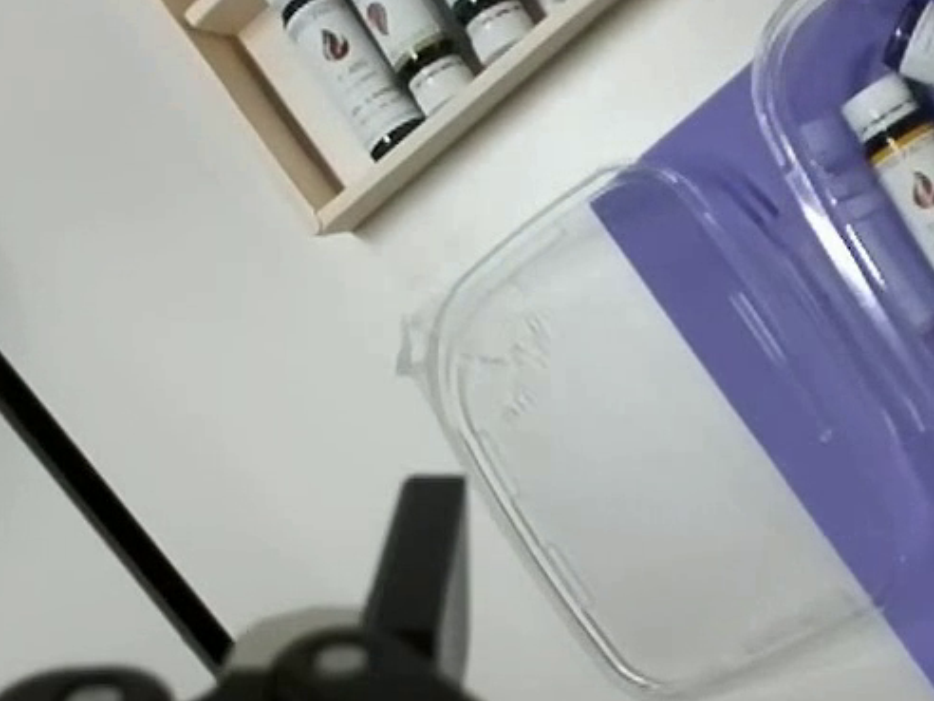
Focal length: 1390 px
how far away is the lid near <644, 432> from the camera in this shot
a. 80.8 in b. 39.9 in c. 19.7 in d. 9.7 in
c. 19.7 in
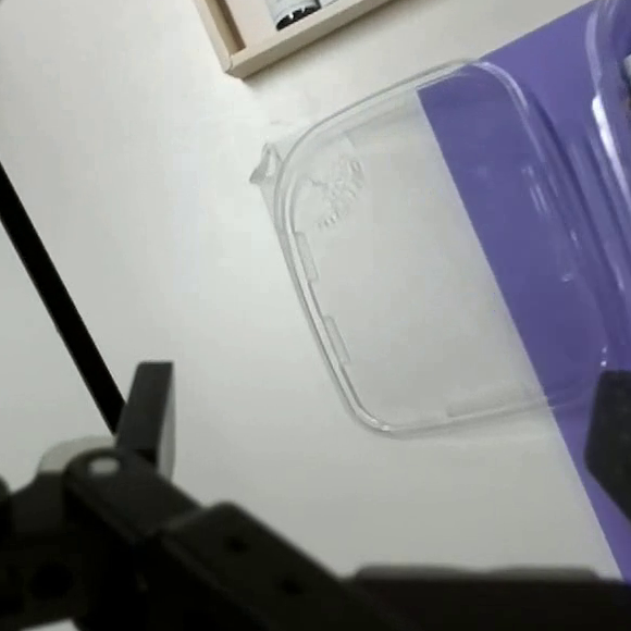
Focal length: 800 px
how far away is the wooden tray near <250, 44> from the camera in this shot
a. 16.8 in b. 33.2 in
a. 16.8 in
